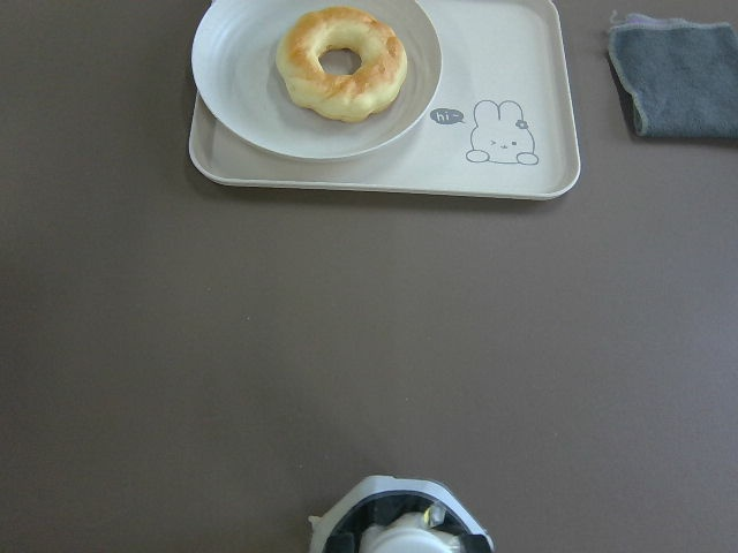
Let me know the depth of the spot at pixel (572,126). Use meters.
0.439 m
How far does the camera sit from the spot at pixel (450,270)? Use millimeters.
398 mm
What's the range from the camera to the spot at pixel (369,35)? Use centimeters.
43.1 cm
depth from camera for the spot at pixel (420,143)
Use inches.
17.1 in
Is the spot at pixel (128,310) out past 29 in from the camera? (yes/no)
no
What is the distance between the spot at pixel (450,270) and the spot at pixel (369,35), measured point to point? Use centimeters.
20.2 cm
